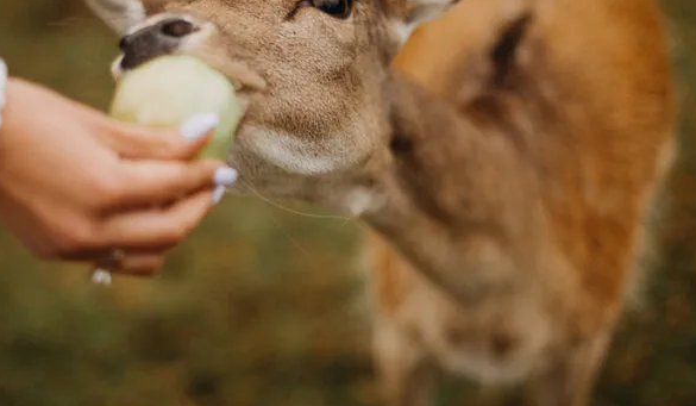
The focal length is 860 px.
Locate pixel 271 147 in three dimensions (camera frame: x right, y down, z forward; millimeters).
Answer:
(-130, -95, 1452)

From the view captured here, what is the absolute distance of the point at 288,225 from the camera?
388cm

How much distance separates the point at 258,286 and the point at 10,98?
7.39 ft

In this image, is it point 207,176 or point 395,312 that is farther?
point 395,312

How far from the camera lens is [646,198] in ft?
8.91

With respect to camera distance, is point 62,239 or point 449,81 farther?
point 449,81

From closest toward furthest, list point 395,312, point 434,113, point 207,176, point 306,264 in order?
point 207,176 < point 434,113 < point 395,312 < point 306,264

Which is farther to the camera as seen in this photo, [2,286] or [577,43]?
[2,286]

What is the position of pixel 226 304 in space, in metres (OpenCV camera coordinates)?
(-0.51, 0.42, 3.57)

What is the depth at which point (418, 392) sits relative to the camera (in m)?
2.55

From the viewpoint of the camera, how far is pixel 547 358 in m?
2.34

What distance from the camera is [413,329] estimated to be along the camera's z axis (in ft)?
7.62

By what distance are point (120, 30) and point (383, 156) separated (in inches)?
26.2

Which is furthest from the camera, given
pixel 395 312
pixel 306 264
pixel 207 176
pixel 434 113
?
pixel 306 264

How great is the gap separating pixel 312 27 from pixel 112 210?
0.48m

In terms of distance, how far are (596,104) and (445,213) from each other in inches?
34.9

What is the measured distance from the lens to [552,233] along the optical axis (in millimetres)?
2195

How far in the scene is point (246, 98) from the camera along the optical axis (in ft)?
4.51

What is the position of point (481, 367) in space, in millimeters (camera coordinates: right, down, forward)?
(344, 425, 2275)

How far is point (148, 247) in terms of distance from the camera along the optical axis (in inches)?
55.4

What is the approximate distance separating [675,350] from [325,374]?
1246mm

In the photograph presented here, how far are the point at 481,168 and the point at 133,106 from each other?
0.93 meters

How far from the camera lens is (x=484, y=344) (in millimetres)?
2195
